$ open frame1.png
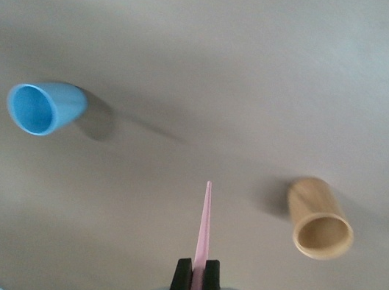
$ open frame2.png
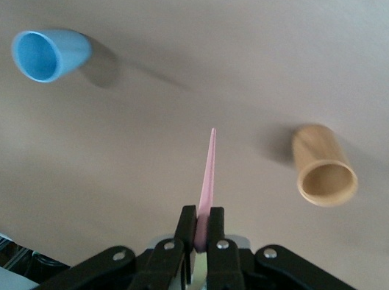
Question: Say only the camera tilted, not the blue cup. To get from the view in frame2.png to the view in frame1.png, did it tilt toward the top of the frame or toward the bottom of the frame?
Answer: Toward the top of the frame

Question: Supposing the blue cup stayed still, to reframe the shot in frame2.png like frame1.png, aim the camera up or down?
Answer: Up

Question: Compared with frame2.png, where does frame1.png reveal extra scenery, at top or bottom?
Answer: Top

